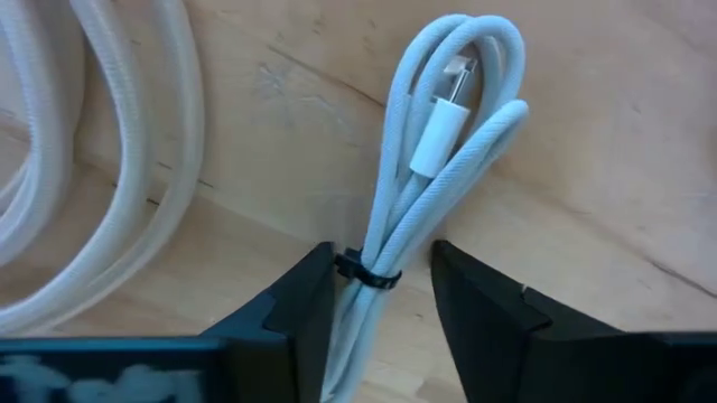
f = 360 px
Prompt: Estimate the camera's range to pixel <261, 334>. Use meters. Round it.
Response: ~0.06 m

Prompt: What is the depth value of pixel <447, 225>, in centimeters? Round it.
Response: ~11 cm

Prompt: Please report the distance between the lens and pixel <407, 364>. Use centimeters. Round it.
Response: ~13 cm

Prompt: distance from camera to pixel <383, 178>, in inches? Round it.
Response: ~4 in

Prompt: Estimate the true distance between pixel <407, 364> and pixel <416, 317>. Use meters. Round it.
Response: ~0.02 m

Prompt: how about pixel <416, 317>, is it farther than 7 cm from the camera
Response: Yes

